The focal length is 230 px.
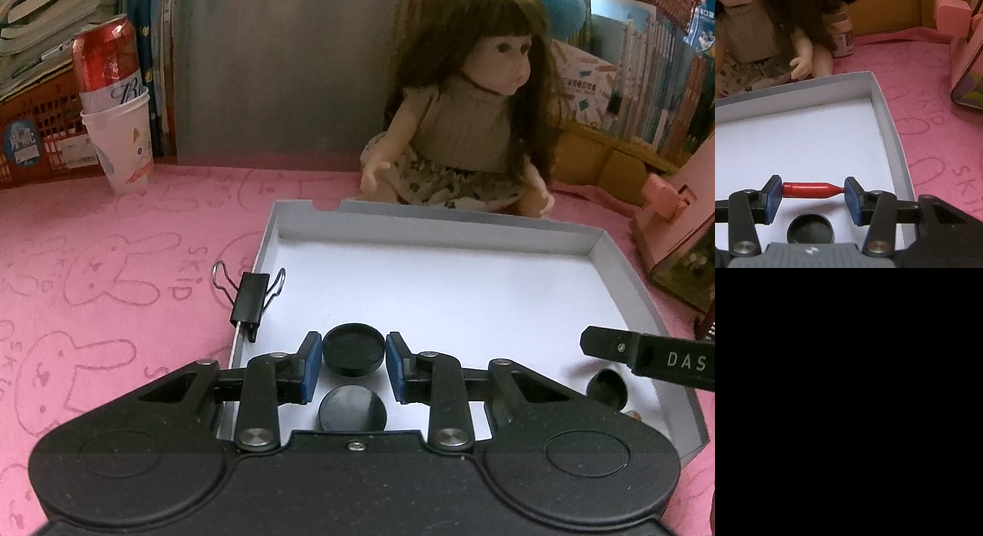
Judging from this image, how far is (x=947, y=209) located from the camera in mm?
81

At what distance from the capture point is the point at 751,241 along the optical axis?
57 mm

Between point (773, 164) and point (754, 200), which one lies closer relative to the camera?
point (754, 200)

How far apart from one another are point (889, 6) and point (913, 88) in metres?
0.148

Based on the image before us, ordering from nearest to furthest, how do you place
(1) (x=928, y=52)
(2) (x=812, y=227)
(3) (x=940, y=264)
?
(3) (x=940, y=264) → (2) (x=812, y=227) → (1) (x=928, y=52)

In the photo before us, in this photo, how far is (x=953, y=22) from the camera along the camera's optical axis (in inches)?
7.97

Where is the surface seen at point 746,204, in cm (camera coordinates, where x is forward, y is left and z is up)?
(8.0, 3.9, -2.8)

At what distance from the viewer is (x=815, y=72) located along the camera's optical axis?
0.260m

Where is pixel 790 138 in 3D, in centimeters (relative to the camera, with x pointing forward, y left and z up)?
(22.5, 5.8, -0.5)

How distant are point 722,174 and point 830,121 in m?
0.124

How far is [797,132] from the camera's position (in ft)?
0.753

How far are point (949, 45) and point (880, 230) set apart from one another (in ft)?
0.961

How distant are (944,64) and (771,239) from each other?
0.285m

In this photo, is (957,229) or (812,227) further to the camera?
(812,227)

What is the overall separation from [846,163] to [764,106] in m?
0.115

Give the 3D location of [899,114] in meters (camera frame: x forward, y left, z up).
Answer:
(0.235, -0.053, 0.020)

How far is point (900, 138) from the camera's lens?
0.707 feet

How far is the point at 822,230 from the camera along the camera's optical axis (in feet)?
0.504

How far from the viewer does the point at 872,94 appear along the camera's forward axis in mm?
236

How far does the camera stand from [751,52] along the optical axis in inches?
10.43

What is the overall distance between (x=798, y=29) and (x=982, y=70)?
211 mm

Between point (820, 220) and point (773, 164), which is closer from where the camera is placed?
point (820, 220)

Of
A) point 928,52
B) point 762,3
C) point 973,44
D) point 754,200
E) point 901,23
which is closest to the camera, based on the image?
point 754,200
